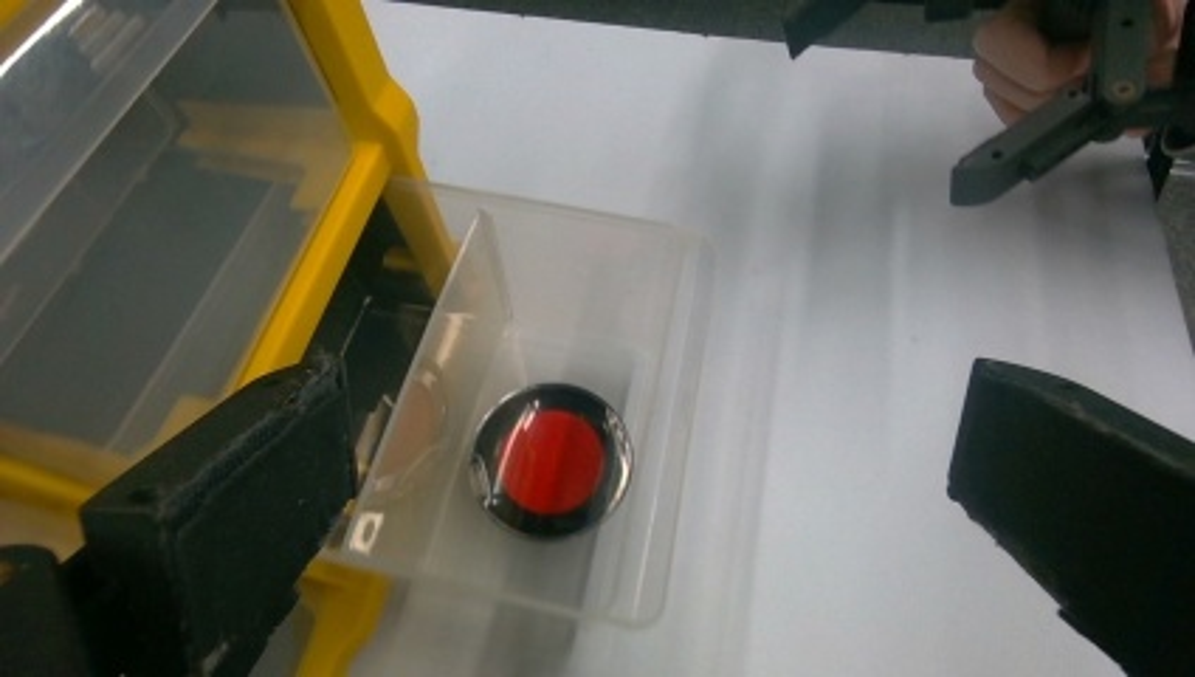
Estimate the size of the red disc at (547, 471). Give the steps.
True size ≈ 4.1 cm
Edge pixels: (528, 510), (576, 414)
Apparent size = √((576 − 528)² + (510 − 414)²) = 107 px
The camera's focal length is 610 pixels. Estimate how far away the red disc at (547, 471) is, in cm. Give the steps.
Distance from the camera = focal length × true size ÷ apparent size = 610 × 4.1 ÷ 107 = 23.4 cm
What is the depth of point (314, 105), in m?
0.17
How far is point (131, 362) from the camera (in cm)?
12.3
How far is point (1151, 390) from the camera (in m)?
0.27
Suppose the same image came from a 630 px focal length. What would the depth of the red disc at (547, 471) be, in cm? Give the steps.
Distance from the camera = focal length × true size ÷ apparent size = 630 × 4.1 ÷ 107 = 24.1 cm
